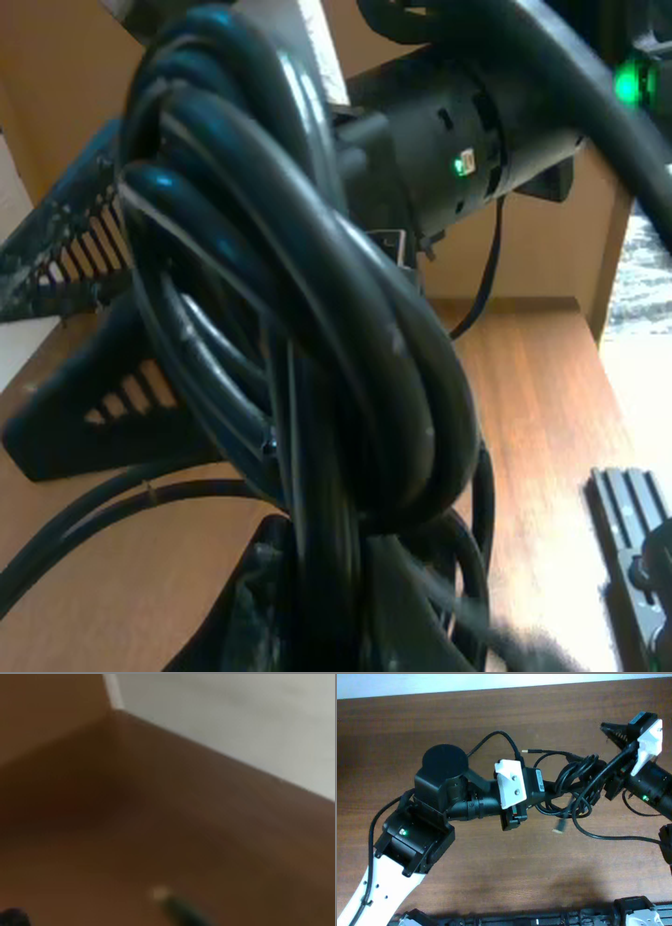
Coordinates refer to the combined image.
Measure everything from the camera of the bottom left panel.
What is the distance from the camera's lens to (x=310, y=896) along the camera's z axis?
63.9cm

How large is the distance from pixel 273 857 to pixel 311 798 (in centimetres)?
14.0

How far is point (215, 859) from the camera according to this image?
730mm

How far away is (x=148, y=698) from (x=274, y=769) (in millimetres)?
340

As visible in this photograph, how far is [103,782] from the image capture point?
0.95 meters

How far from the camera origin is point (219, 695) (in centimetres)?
87.0

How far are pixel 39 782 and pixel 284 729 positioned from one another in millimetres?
459

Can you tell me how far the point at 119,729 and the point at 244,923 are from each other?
0.59 m

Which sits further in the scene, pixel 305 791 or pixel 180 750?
pixel 180 750

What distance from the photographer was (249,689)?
31.54 inches

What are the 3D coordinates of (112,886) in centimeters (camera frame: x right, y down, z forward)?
(-6.8, 11.4, 73.5)

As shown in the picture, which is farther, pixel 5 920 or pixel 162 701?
pixel 162 701

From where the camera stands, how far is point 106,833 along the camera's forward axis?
2.722ft

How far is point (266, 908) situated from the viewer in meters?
0.64

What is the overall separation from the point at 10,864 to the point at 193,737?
38.6cm

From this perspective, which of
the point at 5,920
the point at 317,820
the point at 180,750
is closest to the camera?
the point at 5,920

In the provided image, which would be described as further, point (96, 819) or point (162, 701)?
point (162, 701)

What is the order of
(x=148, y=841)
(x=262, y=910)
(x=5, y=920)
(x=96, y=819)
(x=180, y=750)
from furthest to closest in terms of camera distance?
(x=180, y=750), (x=96, y=819), (x=148, y=841), (x=262, y=910), (x=5, y=920)

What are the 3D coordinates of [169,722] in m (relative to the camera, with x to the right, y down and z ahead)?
(0.006, -0.153, 1.047)

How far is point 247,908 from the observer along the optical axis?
647mm

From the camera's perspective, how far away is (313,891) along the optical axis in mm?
642

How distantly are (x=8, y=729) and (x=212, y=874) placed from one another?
0.54m

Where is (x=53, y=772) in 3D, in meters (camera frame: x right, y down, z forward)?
(-0.200, -0.052, 1.011)
